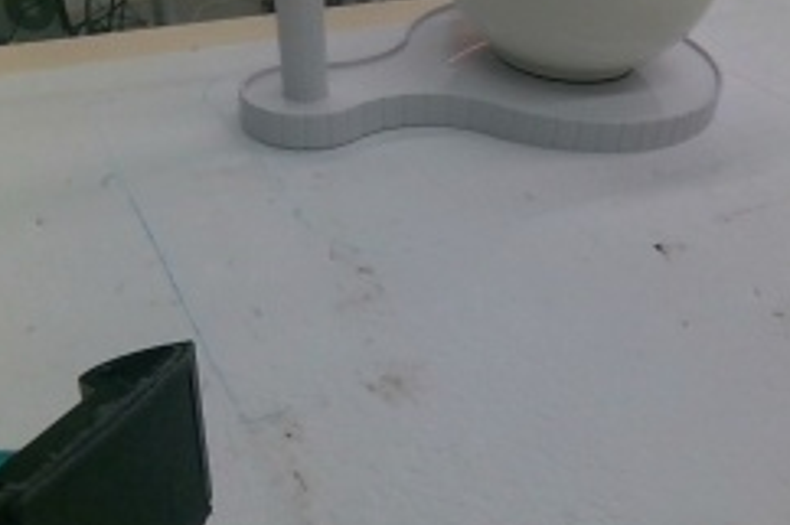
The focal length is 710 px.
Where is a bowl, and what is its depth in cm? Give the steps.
Position in the image: (579, 11)
Opposite edges: (465, 14), (703, 14)
Size in the image = 703 - 465 = 238 px
Actual size ≈ 11.1 cm
Distance from the camera = focal length × actual size / size in the image = 710 × 11.1 / 238 = 33.1 cm
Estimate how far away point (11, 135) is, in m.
0.309
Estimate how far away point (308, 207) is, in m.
0.285
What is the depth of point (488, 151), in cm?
33.0
